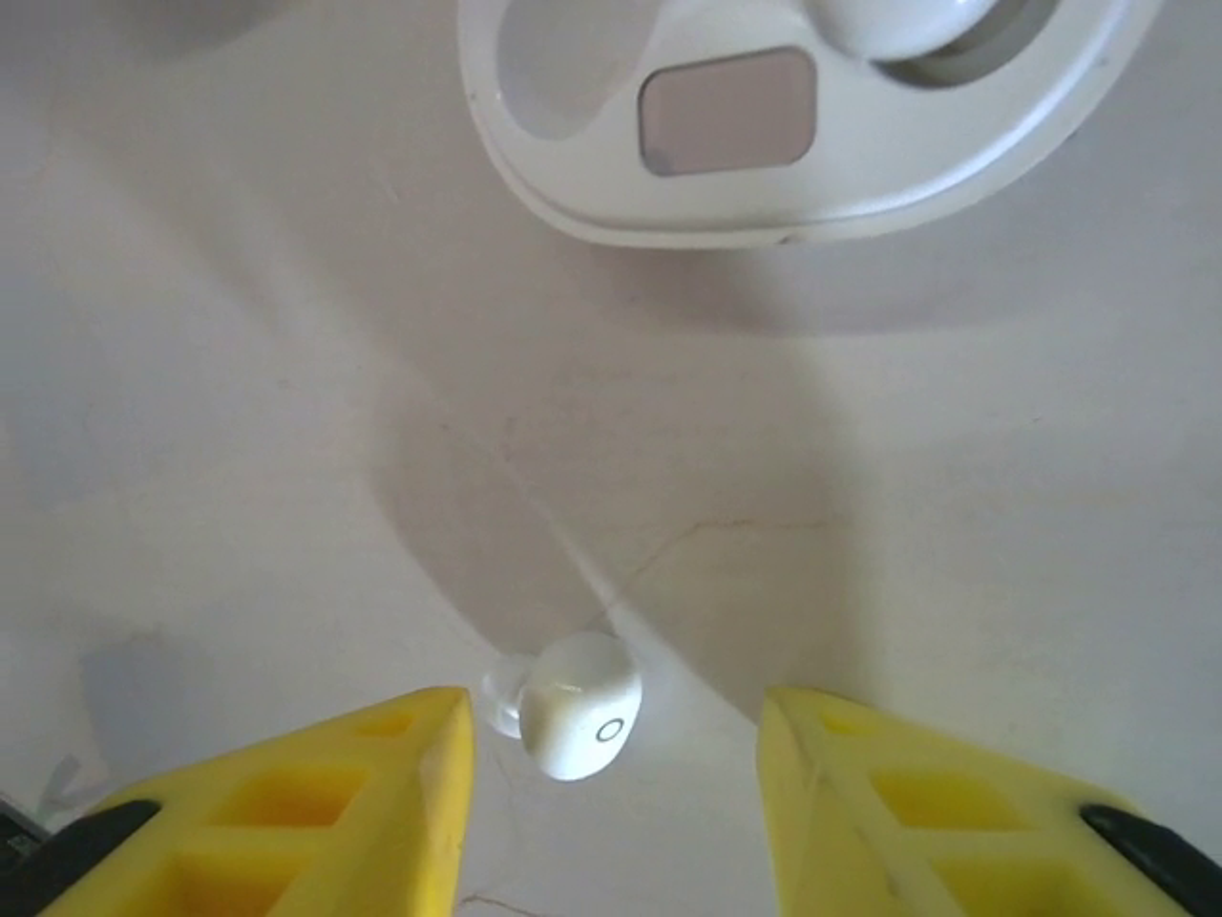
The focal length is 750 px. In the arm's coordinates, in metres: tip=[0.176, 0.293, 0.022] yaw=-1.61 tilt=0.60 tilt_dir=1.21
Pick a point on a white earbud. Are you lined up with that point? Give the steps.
White earbud: pixel (569, 702)
Where the gripper would land if lowered straight down: (651, 694)
Offset right in the image: about -0.008 m
Offset up in the image: about 0.001 m
Image right, in the arm's axes = (cos(yaw), sin(yaw)) = (cos(-1.61), sin(-1.61)) = (-0.039, -0.999)
Image up, in the arm's axes = (-sin(yaw), cos(yaw)) = (0.999, -0.039)
Move = offset right * image right + offset up * image up = -0.008 * (-0.039, -0.999) + 0.001 * (0.999, -0.039) = (0.001, 0.008) m
Goal = tip + move = (0.176, 0.293) + (0.001, 0.008) = (0.177, 0.301) m
Length of the move = sqrt(0.001^2 + 0.008^2) = 0.008 m
Lined up (within 0.02 m)? 0.008 < 0.02, so yes
